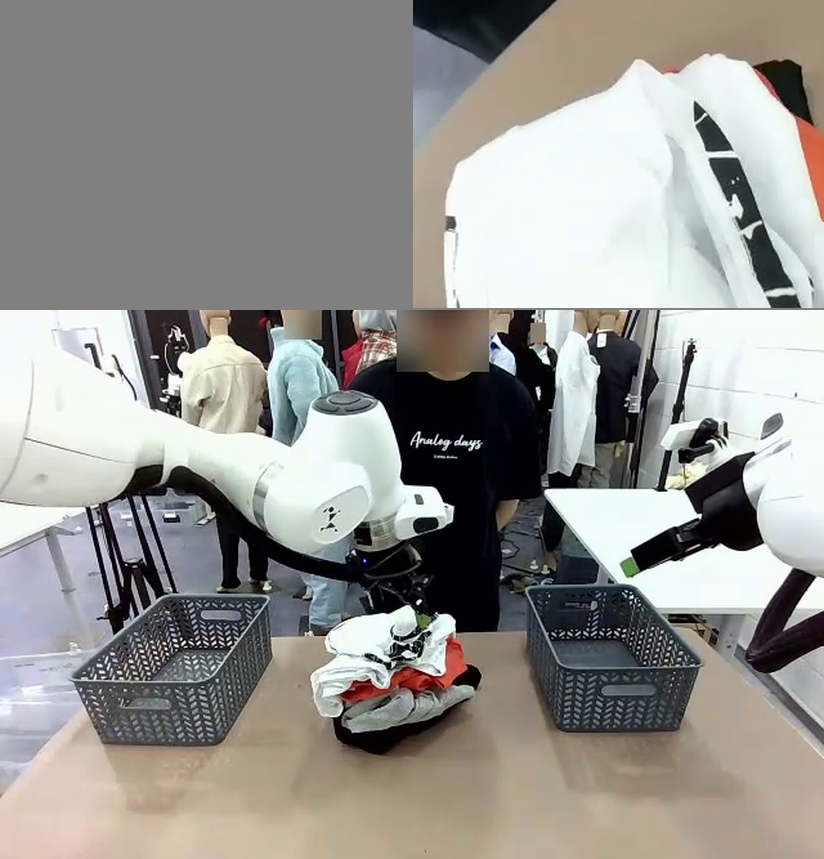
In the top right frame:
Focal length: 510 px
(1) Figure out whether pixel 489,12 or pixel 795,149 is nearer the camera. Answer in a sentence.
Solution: Between pixel 795,149 and pixel 489,12, the one closer to the camera is pixel 795,149.
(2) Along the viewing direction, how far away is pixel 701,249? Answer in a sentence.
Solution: Pixel 701,249 appears at a camera distance of 18.3 centimetres.
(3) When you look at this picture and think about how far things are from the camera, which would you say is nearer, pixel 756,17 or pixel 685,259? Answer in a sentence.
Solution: Measured from the camera, the closer of pixel 756,17 and pixel 685,259 is pixel 685,259.
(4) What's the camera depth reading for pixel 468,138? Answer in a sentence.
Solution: The distance from the camera to pixel 468,138 is 43.5 centimetres.
